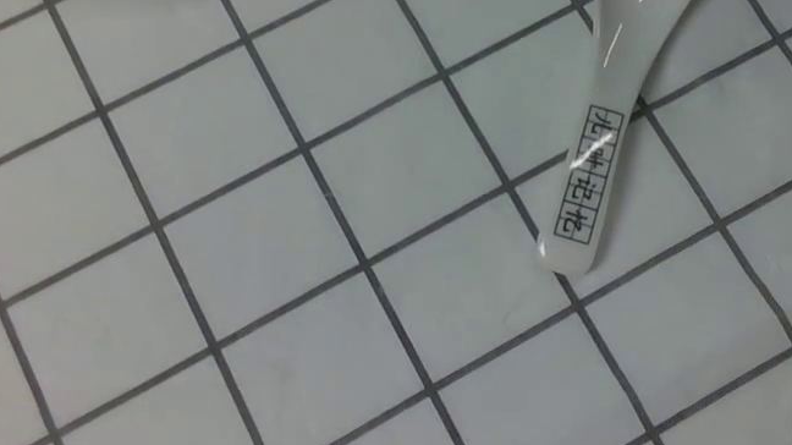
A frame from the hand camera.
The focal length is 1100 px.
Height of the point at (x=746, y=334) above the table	0.0 cm
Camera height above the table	31.2 cm
